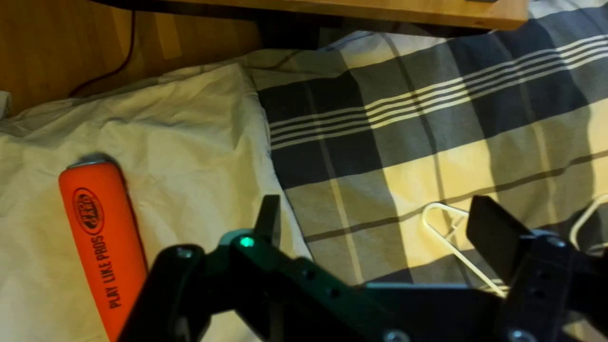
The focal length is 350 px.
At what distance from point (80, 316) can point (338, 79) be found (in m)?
0.508

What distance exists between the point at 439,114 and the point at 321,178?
0.198 meters

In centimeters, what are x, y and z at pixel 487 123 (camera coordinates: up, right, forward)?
(7.1, 26.5, 51.3)

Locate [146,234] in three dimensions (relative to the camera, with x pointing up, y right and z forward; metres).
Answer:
(-0.091, -0.233, 0.505)

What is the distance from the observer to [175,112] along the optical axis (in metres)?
0.529

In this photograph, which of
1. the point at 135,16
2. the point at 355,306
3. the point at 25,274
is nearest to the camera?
the point at 355,306

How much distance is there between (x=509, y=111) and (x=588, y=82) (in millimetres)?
123

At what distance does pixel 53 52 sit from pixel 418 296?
1.427 metres

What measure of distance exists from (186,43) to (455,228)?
1.010 metres

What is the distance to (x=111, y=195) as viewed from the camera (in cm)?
47.6

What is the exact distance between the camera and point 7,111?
113.9cm

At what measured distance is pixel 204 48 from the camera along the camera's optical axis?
3.744 feet

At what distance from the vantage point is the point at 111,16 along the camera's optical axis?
45.19 inches

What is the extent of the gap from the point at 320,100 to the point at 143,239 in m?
0.329

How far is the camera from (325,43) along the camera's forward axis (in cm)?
58.2

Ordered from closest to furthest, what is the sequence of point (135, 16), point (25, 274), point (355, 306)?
point (355, 306) < point (25, 274) < point (135, 16)

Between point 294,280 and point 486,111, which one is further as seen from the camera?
point 486,111

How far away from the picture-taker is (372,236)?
1.670 feet

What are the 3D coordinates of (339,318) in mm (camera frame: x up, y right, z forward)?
(-31, 7, 74)

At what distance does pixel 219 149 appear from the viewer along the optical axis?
50.7 cm

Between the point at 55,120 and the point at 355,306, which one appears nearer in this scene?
the point at 355,306

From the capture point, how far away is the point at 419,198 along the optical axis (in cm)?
51.3

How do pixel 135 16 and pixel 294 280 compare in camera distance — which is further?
pixel 135 16
